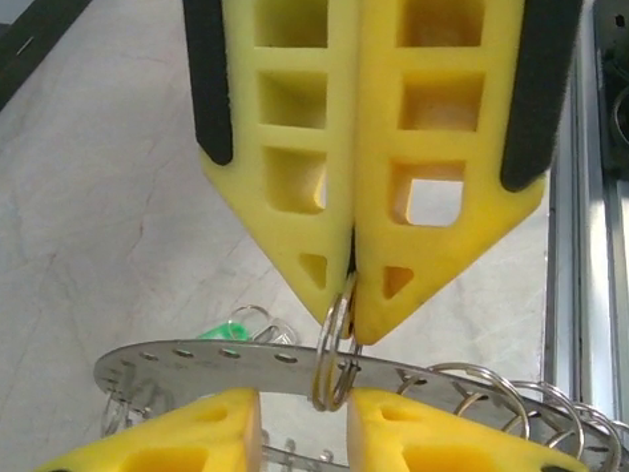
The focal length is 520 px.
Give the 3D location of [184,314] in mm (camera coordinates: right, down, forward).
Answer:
(-71, 43, 285)

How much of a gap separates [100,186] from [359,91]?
0.305 metres

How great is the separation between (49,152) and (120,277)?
0.407 ft

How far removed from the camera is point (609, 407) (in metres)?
0.250

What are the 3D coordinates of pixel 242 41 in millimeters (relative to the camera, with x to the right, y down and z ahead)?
(-10, -27, 72)

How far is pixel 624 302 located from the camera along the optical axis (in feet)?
0.916

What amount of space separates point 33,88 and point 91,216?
0.482 feet

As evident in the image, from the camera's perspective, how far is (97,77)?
39.9 cm

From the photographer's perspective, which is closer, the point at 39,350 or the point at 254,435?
the point at 254,435

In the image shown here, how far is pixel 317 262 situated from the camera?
0.086 meters

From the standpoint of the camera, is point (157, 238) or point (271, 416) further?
point (157, 238)

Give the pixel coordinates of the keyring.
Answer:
(325, 379)

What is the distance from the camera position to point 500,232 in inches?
2.88

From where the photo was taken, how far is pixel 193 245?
1.015 ft

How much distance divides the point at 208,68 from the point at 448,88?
1.35 inches

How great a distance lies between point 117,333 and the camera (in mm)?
280

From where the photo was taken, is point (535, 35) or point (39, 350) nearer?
point (535, 35)

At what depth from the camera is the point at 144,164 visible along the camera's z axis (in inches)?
13.65
